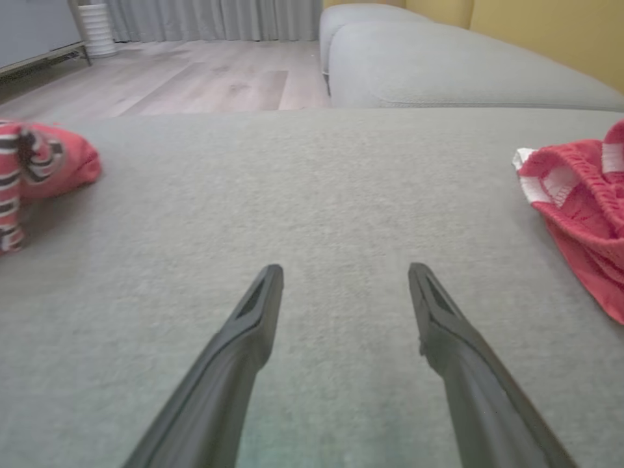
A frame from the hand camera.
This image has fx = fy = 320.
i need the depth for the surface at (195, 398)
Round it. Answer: Roughly 6 cm.
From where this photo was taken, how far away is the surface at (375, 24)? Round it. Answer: Roughly 117 cm.
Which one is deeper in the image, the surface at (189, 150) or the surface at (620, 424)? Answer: The surface at (189, 150).
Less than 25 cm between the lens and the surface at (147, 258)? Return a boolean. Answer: True
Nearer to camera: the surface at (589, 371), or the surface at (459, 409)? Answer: The surface at (459, 409).
